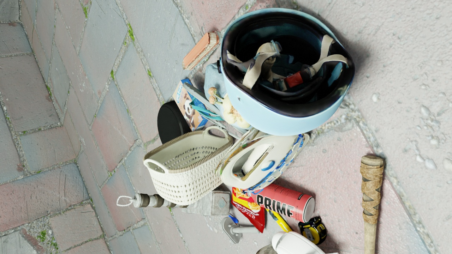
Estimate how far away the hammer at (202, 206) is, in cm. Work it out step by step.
Edge pixels: (116, 203), (230, 203)
Physical size parallel to the image plane ≈ 34.3 cm
Apparent size = 230 - 116 = 114 px
Focal length ≈ 320 px
Distance = focal length · physical size / apparent size = 320 · 34.3 / 114 = 96.3 cm
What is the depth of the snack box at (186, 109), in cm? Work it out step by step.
Edge pixels: (179, 81), (204, 125)
Physical size parallel to the image plane ≈ 16.0 cm
Apparent size = √((204 - 179)² + (125 - 81)²) = 51 px
Distance = focal length · physical size / apparent size = 320 · 16.0 / 51 = 100.4 cm
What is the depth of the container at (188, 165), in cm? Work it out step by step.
Edge pixels: (152, 181), (233, 141)
Physical size parallel to the image plane ≈ 25.3 cm
Apparent size = √((233 - 152)² + (181 - 141)²) = 90 px
Distance = focal length · physical size / apparent size = 320 · 25.3 / 90 = 90.0 cm
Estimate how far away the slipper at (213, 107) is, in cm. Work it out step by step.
Edge pixels: (183, 83), (245, 132)
Physical size parallel to the image plane ≈ 21.8 cm
Apparent size = √((245 - 183)² + (132 - 83)²) = 79 px
Distance = focal length · physical size / apparent size = 320 · 21.8 / 79 = 88.3 cm
